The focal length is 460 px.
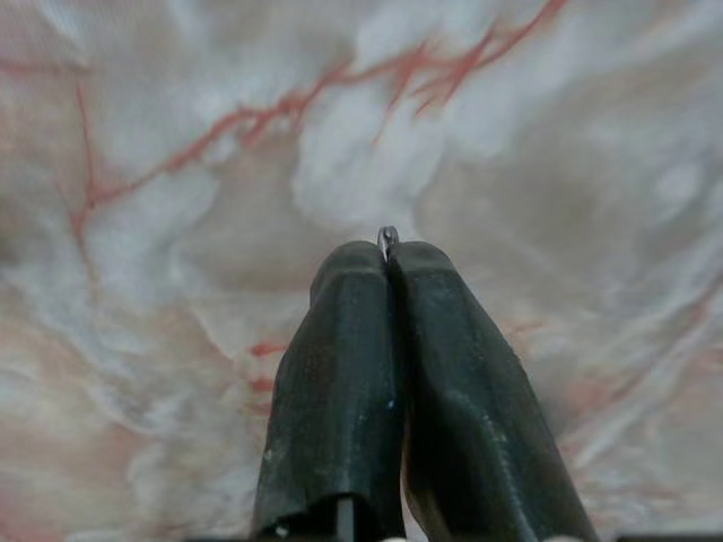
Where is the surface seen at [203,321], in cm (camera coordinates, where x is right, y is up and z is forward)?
(-6.3, -2.2, 18.6)

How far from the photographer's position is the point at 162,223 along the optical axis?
0.16m

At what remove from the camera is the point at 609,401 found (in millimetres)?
279

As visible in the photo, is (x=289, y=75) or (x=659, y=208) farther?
(x=659, y=208)

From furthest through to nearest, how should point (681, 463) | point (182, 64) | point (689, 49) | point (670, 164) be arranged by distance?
1. point (681, 463)
2. point (670, 164)
3. point (689, 49)
4. point (182, 64)

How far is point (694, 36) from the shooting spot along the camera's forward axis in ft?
0.54

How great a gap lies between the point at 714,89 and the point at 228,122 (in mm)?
186

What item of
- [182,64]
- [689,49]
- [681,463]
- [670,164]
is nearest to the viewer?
[182,64]

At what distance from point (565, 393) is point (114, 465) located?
0.24m

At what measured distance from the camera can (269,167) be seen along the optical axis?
158 mm

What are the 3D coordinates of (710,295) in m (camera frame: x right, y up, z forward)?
(0.193, -0.016, 0.248)

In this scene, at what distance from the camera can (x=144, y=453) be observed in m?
0.21

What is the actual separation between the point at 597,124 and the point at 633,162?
2.8cm

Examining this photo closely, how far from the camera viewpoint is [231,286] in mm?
180

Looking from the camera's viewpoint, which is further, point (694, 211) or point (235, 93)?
point (694, 211)

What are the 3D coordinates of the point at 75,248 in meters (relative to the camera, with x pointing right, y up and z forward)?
(-0.099, 0.006, 0.159)

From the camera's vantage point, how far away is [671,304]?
0.24 metres

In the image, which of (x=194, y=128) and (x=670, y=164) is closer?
(x=194, y=128)

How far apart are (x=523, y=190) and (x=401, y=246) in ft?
0.38

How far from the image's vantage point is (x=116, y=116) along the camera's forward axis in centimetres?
14.0

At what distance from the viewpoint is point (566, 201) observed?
0.630 feet

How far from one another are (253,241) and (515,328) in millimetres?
136

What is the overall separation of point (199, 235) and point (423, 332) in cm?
12.4
